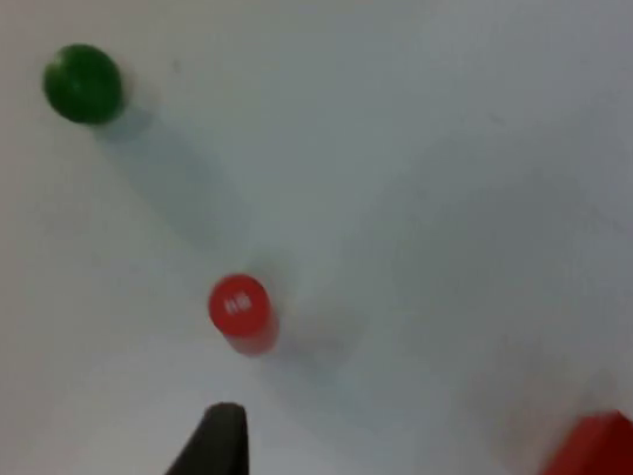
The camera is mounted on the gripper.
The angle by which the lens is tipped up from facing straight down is 19 deg.
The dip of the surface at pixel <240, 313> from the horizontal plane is 9 deg.
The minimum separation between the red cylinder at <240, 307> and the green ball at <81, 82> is 12.6 centimetres.
